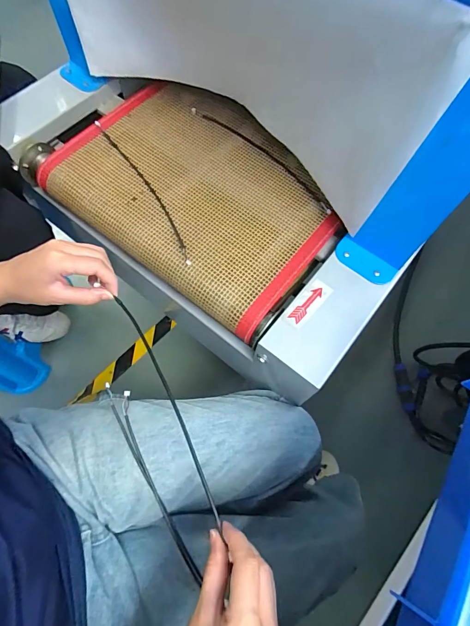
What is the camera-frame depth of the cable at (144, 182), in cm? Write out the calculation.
Edges: (96, 121), (190, 262)
Actual size across the line of sight ≈ 23.9 cm
Apparent size = √((190 − 96)² + (262 − 121)²) = 169 px
Focal length ≈ 360 px
Distance = focal length × actual size / apparent size = 360 × 23.9 / 169 = 50.9 cm
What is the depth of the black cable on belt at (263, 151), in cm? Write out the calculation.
Edges: (194, 107), (332, 210)
Actual size across the line of sight ≈ 25.6 cm
Apparent size = √((332 − 194)² + (210 − 107)²) = 172 px
Distance = focal length × actual size / apparent size = 360 × 25.6 / 172 = 53.6 cm
